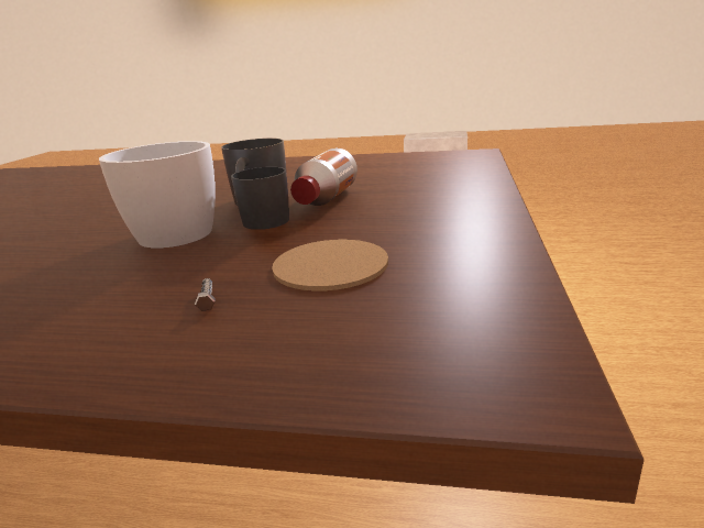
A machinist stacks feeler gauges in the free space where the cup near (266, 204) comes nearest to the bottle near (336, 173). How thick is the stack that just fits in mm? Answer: 7 millimetres.
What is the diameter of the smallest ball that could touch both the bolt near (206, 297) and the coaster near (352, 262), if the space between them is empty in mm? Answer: 48 millimetres.
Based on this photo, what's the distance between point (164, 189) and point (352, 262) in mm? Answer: 191 millimetres.
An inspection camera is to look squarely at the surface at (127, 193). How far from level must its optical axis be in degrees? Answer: 5 deg.
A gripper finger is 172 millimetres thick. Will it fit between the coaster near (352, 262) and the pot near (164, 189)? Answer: No.
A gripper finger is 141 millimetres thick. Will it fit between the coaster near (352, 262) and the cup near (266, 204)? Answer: No.
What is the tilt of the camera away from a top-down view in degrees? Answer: 66 deg.
